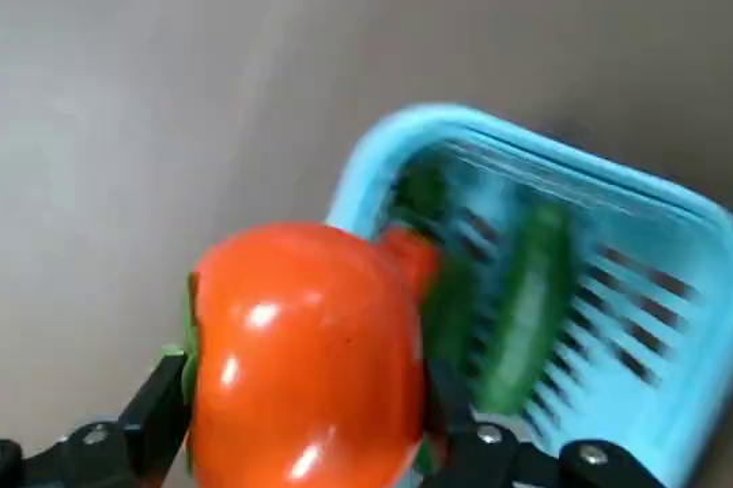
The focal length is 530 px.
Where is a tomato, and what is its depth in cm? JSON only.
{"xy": [306, 422], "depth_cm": 11.6}
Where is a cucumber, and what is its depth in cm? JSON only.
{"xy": [540, 283], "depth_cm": 36.4}
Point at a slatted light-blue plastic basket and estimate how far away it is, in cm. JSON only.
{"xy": [664, 326], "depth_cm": 28.4}
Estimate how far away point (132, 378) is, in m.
0.442
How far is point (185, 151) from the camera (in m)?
0.419
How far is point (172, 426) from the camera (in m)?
0.127
